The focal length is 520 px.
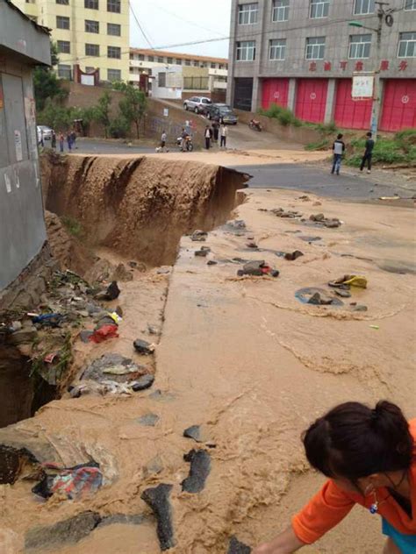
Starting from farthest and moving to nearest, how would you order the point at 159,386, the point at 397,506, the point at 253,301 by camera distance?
1. the point at 253,301
2. the point at 159,386
3. the point at 397,506

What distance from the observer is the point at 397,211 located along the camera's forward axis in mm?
12633

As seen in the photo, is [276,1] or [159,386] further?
[276,1]

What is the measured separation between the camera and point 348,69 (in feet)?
107

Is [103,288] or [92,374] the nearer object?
[92,374]

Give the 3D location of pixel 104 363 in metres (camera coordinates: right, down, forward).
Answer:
(-0.94, 0.78, 4.67)

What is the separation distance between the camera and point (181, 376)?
437 cm

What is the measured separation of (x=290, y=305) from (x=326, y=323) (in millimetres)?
615

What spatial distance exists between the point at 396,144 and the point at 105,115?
20190 millimetres

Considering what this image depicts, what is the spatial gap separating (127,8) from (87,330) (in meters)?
51.6

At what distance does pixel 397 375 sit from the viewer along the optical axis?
457 centimetres

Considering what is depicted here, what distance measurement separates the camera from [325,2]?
33.9m

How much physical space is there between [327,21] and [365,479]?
37076 millimetres

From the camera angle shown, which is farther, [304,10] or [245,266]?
[304,10]

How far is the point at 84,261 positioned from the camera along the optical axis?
15.0 m

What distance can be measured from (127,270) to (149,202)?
11.2 ft

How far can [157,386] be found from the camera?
4.22 m

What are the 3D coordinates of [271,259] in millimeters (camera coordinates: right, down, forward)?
(990, -266, 8031)

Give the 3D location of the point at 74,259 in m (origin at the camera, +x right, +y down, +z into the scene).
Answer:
(-3.67, -0.49, 14.13)

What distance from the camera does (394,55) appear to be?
3009 centimetres

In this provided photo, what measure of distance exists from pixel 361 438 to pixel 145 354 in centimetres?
345

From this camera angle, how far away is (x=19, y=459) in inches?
131

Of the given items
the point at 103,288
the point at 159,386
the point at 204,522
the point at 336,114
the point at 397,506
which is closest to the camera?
the point at 397,506
